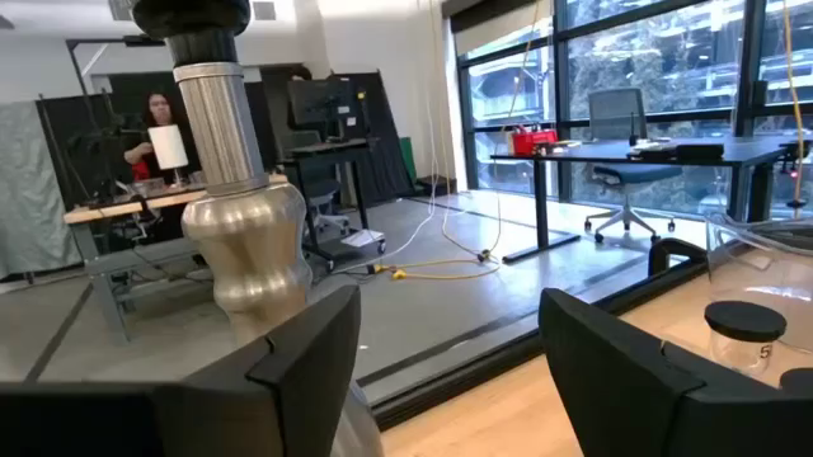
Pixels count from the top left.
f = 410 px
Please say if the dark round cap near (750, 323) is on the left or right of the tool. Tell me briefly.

My answer: right.

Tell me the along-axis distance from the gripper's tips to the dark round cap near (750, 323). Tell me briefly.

0.153 metres.

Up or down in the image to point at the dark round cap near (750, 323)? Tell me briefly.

I'd say down.

